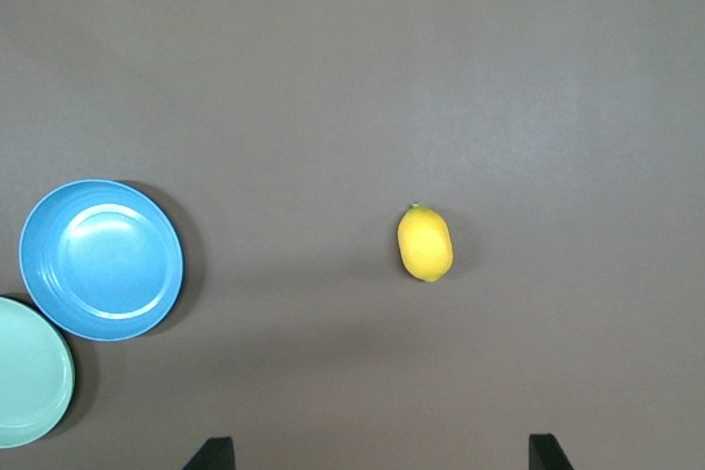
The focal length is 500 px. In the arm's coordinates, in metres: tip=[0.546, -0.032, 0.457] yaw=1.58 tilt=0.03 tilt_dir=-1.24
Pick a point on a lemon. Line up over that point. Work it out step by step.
Lemon: at (426, 248)
Spot straight below the gripper: (414, 268)
Error right in the picture ≈ 0.013 m
Error up in the picture ≈ 0.024 m
Picture right, in the arm's axes = (cos(yaw), sin(yaw)) = (cos(1.58), sin(1.58)) = (-0.009, 1.000)
Picture up, in the arm's axes = (-sin(yaw), cos(yaw)) = (-1.000, -0.009)
Move = error right · picture right + error up · picture up = 0.013 · (-0.009, 1.000) + 0.024 · (-1.000, -0.009) = (-0.024, 0.013) m
Target = tip + move = (0.546, -0.032) + (-0.024, 0.013) = (0.522, -0.019) m
Distance to move = √((-0.024)² + 0.013²) = 0.027 m
Lined up to begin with (within 0.02 m)? 0.027 ≥ 0.02, so no
